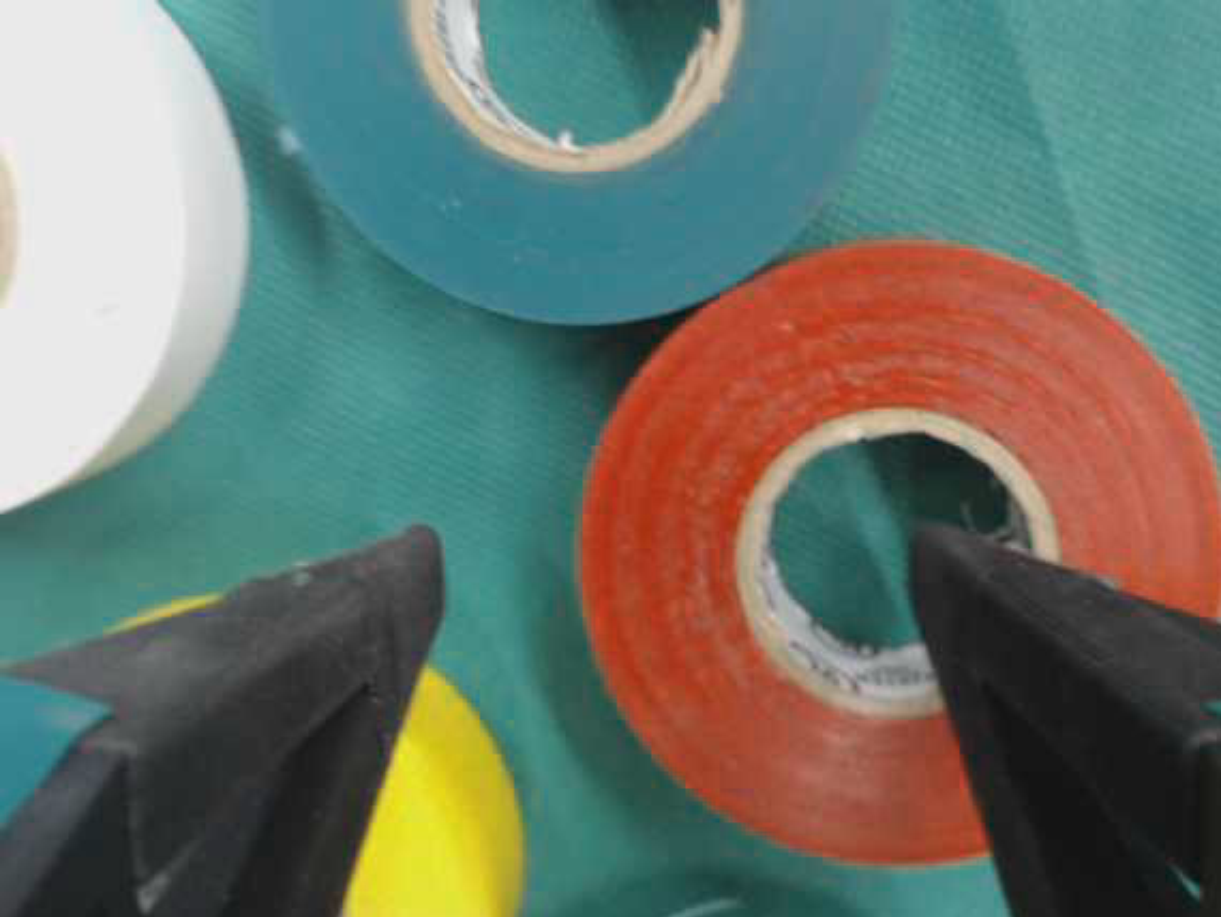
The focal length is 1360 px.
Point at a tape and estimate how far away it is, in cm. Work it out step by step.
Position in the image: (536, 226)
Edges: (311, 161), (842, 161)
Span in pixels = 842 − 311 = 531 px
True span ≈ 6.1 cm
Distance from the camera = focal length × true span ÷ span in pixels = 1360 × 6.1 ÷ 531 = 15.6 cm
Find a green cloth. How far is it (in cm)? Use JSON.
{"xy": [1149, 151], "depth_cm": 16.5}
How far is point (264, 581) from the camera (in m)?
0.138
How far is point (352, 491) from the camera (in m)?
0.184
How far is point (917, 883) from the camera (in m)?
0.186
